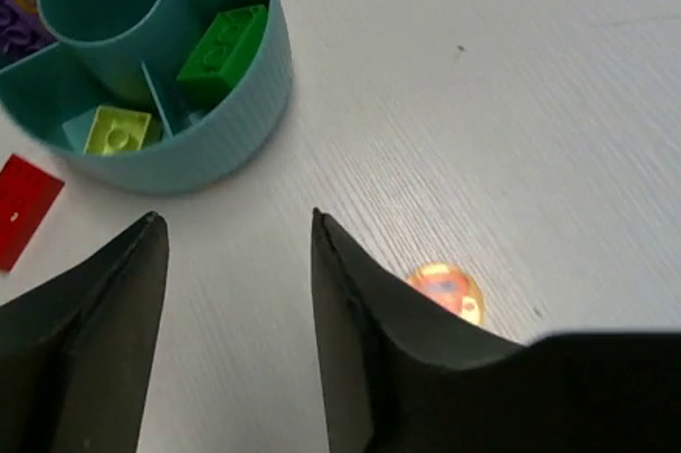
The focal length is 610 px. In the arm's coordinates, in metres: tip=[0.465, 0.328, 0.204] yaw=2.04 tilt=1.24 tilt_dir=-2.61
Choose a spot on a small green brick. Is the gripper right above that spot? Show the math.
Small green brick: pixel (224, 53)
Going straight down, the gripper lands at: (317, 310)
Offset right in the image ≈ -0.033 m
Offset up in the image ≈ 0.112 m
Image right, in the arm's axes = (cos(yaw), sin(yaw)) = (cos(2.04), sin(2.04)) = (-0.452, 0.892)
Image up, in the arm's axes = (-sin(yaw), cos(yaw)) = (-0.892, -0.452)
Move = offset right * image right + offset up * image up = -0.033 * (-0.452, 0.892) + 0.112 * (-0.892, -0.452) = (-0.085, -0.080) m
New position = tip + move = (0.465, 0.328) + (-0.085, -0.080) = (0.380, 0.248) m
Length of the move = sqrt((-0.085)^2 + (-0.080)^2) = 0.117 m
Lined up (within 0.02 m)? 0.117 >= 0.02, so no
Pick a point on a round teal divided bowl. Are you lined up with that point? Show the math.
Round teal divided bowl: pixel (103, 64)
Going straight down, the gripper lands at: (317, 310)
Offset right in the image ≈ -0.086 m
Offset up in the image ≈ 0.101 m
Image right, in the arm's axes = (cos(yaw), sin(yaw)) = (cos(2.04), sin(2.04)) = (-0.452, 0.892)
Image up, in the arm's axes = (-sin(yaw), cos(yaw)) = (-0.892, -0.452)
Move = offset right * image right + offset up * image up = -0.086 * (-0.452, 0.892) + 0.101 * (-0.892, -0.452) = (-0.051, -0.122) m
New position = tip + move = (0.465, 0.328) + (-0.051, -0.122) = (0.414, 0.206) m
Length of the move = sqrt((-0.051)^2 + (-0.122)^2) = 0.132 m
Lined up (within 0.02 m)? 0.132 >= 0.02, so no
